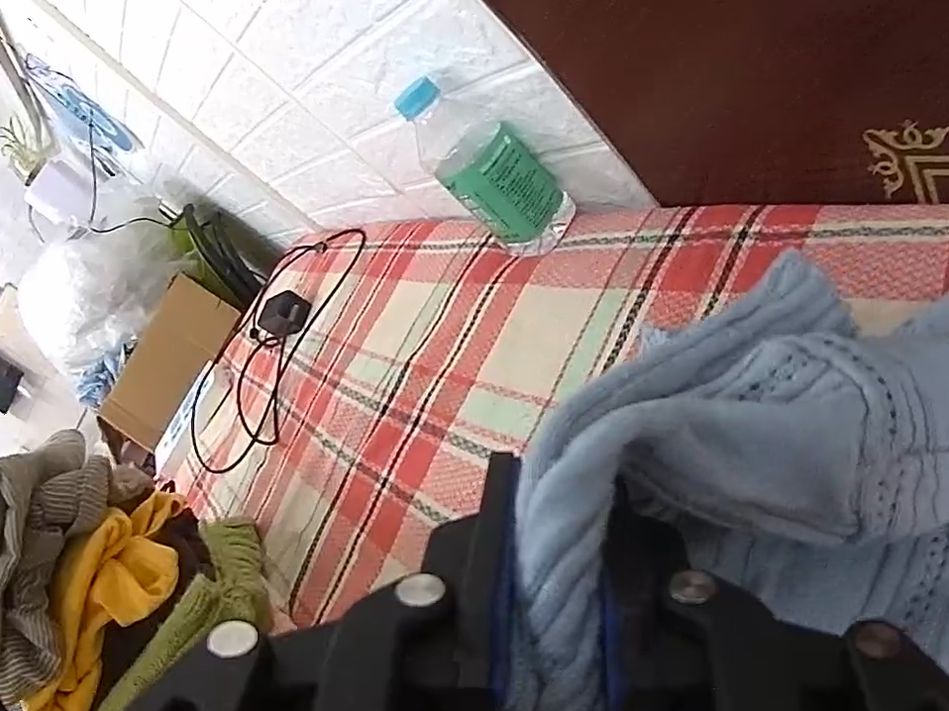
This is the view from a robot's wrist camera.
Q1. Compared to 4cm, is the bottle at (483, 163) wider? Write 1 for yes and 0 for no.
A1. 1

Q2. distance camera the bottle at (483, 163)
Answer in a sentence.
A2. From the viewpoint of this photo, the bottle at (483, 163) is 40cm away.

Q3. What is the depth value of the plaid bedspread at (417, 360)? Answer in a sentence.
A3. Seen from the camera, the plaid bedspread at (417, 360) lies at a depth of 47cm.

